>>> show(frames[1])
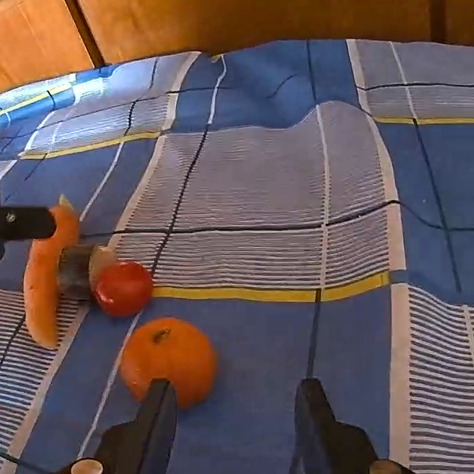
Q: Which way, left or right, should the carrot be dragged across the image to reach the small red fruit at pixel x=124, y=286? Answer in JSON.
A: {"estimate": "right"}
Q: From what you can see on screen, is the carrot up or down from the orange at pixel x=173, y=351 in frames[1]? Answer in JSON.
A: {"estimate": "up"}
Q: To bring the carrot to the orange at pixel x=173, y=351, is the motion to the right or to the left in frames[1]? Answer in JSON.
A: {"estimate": "right"}
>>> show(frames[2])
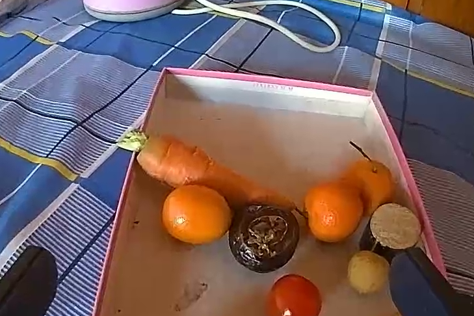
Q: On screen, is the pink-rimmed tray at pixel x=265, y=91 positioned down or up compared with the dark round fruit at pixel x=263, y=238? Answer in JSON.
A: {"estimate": "up"}
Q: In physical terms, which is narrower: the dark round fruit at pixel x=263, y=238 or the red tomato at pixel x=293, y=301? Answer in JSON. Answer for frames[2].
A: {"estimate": "red tomato"}
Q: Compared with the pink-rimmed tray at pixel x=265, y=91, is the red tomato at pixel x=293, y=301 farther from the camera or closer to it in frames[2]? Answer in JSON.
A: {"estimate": "closer"}
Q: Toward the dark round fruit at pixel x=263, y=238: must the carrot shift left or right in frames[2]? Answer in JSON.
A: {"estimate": "right"}
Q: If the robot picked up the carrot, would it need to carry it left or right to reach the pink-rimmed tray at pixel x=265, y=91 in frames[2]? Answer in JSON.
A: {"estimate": "right"}
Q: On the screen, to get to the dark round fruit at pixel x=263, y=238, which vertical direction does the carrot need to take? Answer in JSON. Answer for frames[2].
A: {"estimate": "down"}
